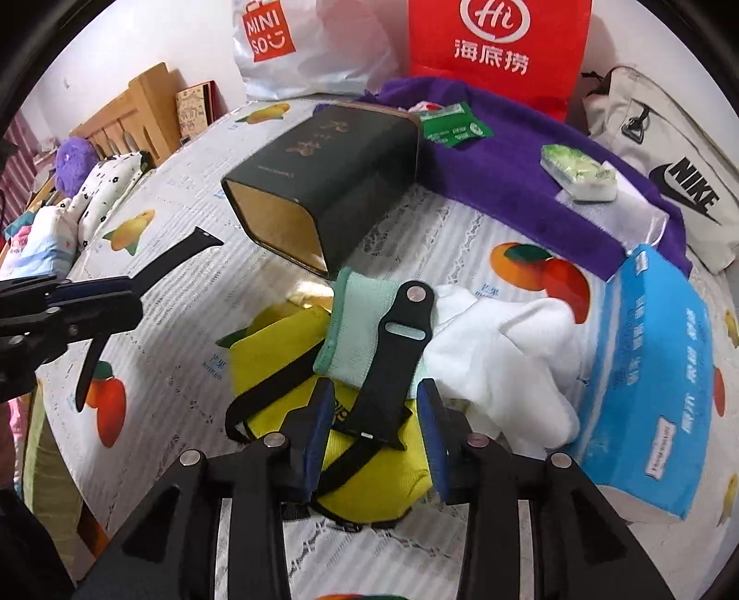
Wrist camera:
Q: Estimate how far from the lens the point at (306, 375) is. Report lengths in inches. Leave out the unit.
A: 4.9
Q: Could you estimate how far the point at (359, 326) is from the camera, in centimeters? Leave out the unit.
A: 14.1
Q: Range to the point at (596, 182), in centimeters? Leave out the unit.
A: 17.2
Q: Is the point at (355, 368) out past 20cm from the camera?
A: No.
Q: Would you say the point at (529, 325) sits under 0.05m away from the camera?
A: No.
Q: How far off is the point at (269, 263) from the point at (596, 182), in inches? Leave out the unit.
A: 10.9
